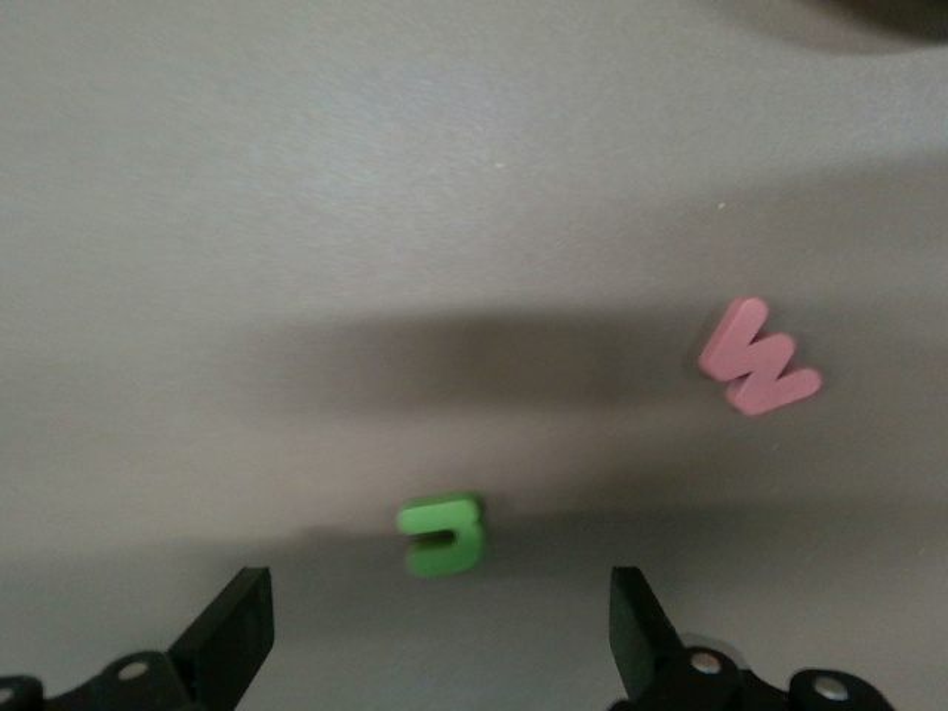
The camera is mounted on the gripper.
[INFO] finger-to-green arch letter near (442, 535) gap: 2 cm
